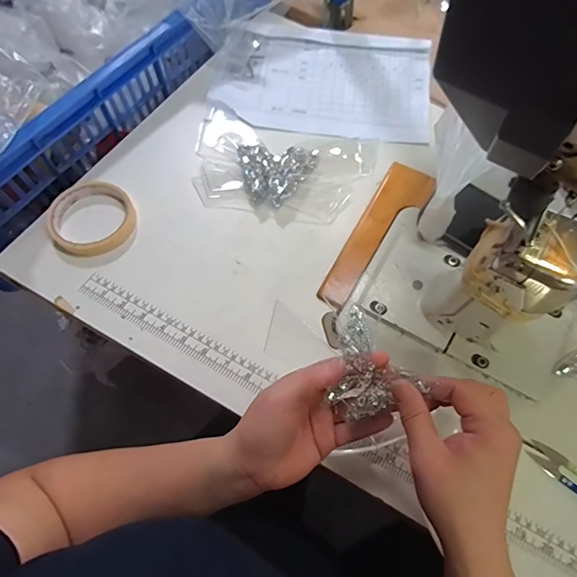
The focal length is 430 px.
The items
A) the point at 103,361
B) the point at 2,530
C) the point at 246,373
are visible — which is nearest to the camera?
the point at 2,530

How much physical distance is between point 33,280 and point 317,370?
34.6 centimetres

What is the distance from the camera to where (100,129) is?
1.931 feet

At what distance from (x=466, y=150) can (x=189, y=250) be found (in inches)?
12.05

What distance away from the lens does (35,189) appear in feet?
1.832

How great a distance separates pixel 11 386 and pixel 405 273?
1.161 metres

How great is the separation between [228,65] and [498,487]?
0.607 metres

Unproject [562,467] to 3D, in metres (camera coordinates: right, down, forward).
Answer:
(0.256, 0.167, 0.373)

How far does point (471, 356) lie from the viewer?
41.1cm

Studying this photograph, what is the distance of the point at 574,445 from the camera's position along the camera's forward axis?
38.5 centimetres

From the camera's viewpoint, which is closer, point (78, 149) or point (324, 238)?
point (324, 238)

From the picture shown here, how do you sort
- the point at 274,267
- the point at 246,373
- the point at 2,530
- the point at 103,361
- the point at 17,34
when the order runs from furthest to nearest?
the point at 103,361 → the point at 17,34 → the point at 274,267 → the point at 246,373 → the point at 2,530

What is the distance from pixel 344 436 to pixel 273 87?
1.572 ft

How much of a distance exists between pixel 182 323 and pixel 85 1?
0.454 metres

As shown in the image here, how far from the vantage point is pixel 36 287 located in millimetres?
484

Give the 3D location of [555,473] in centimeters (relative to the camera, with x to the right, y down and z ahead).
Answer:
(25.0, 17.3, 37.4)

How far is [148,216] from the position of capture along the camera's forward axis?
515 millimetres

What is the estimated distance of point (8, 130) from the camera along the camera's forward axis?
475 mm

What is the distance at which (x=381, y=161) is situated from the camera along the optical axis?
544 millimetres

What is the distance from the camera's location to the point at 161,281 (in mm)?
479

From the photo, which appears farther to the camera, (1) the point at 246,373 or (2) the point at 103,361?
(2) the point at 103,361

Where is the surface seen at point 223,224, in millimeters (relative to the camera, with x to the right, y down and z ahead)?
(-72, -72, 511)

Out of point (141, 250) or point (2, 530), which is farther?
point (141, 250)
